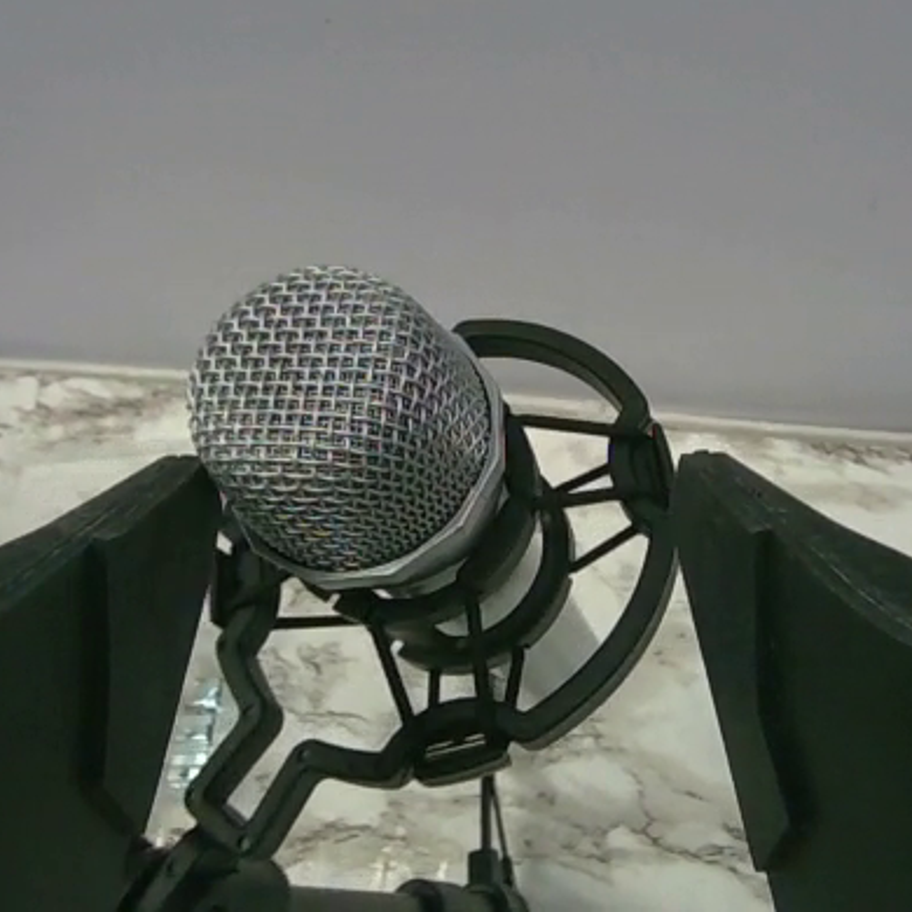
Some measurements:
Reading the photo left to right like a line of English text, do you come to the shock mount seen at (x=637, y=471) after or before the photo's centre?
After
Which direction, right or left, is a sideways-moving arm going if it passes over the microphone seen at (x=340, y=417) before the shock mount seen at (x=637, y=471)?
Right
